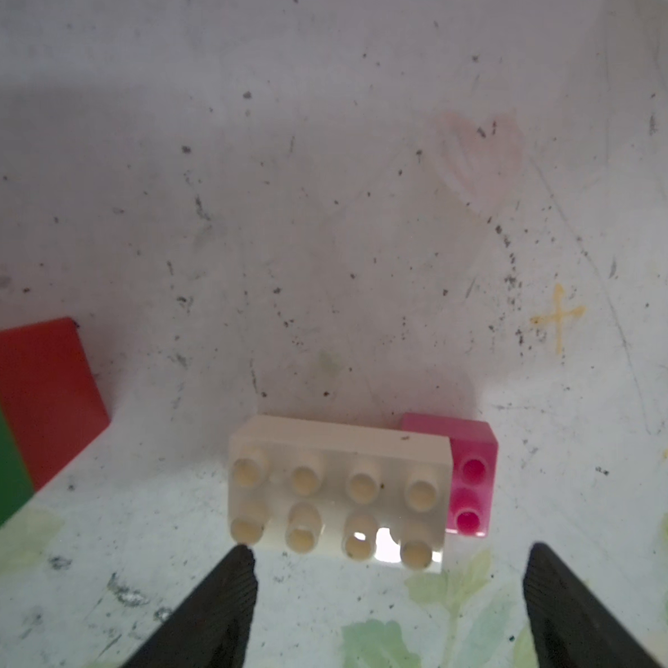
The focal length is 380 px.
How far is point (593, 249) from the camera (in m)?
0.154
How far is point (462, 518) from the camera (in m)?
0.123
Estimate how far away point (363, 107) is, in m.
0.120
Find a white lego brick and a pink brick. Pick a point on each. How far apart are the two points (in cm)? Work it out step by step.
White lego brick: at (338, 490), depth ≈ 10.6 cm
Pink brick: at (473, 441), depth ≈ 12.1 cm
Offset across the image ≈ 4.2 cm
Depth offset = 12.1 − 10.6 = 1.5 cm
Straight-line distance = √(offset across the image² + depth offset²) = √(4.2² + 1.5²) = 4.5 cm
